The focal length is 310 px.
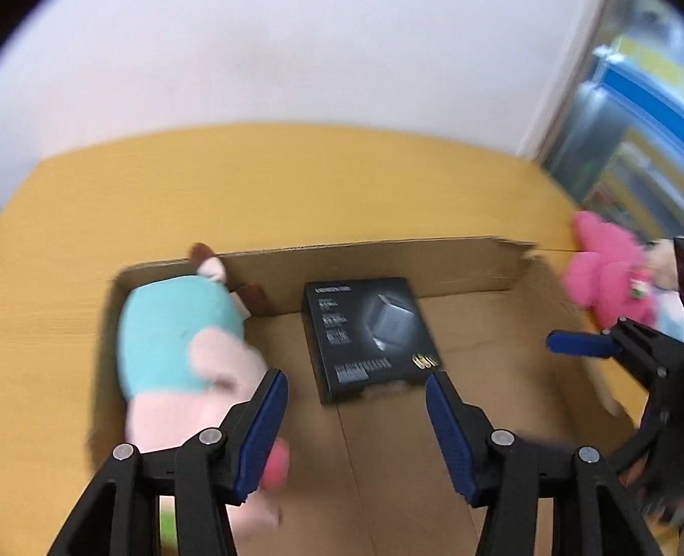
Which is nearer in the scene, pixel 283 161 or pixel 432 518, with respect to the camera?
pixel 432 518

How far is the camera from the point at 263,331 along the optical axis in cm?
28.2

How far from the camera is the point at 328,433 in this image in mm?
231

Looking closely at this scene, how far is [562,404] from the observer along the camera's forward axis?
0.895 feet

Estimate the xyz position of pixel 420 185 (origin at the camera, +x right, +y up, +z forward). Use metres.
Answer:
(0.136, 0.164, 0.517)

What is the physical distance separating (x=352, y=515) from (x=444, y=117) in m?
0.794

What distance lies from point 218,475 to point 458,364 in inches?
10.90

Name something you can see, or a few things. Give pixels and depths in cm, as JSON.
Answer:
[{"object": "pink plush toy", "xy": [607, 272], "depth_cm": 35.0}, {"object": "open cardboard box", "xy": [379, 267], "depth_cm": 28.9}, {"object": "yellow wooden table", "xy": [273, 181], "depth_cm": 45.3}, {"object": "black charger box", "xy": [369, 335], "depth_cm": 24.8}]

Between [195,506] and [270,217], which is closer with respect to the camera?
[195,506]

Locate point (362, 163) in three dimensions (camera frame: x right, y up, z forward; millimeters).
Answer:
(35, 206, 532)

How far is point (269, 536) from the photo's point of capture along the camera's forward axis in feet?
0.548

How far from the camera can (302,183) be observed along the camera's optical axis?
460mm

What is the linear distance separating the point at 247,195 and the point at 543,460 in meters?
0.441

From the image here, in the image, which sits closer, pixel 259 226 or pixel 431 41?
pixel 259 226

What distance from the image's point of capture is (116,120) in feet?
1.586

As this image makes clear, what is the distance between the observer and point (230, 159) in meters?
0.481

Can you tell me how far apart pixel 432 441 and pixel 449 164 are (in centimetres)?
55.3

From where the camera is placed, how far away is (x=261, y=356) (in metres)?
0.266
